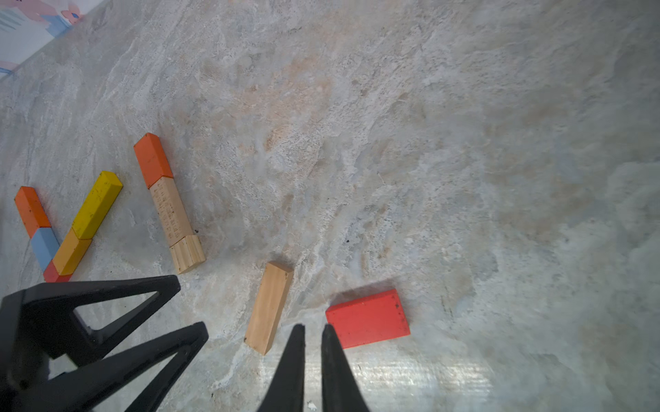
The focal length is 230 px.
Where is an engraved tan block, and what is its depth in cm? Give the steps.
Location: (177, 229)
Edge pixels: (160, 178), (181, 239)
Apparent size = √((181 - 160)² + (239 - 178)²) = 65 px
Physical size ≈ 7.3 cm
Distance = focal length · physical size / apparent size = 230 · 7.3 / 65 = 25.8 cm
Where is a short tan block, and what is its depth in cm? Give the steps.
Location: (278, 275)
Edge pixels: (255, 350), (281, 264)
Apparent size = √((281 - 255)² + (350 - 264)²) = 90 px
Physical size ≈ 8.0 cm
Distance = focal length · physical size / apparent size = 230 · 8.0 / 90 = 20.4 cm
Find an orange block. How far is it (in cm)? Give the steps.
Location: (150, 153)
Edge pixels: (143, 136), (159, 179)
Apparent size = √((159 - 143)² + (179 - 136)²) = 46 px
Physical size ≈ 5.8 cm
Distance = focal length · physical size / apparent size = 230 · 5.8 / 46 = 29.0 cm
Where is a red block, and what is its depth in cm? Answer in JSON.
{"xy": [367, 319], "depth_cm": 18.4}
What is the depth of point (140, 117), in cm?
31.1
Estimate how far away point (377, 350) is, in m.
0.19
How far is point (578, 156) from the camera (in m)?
0.16
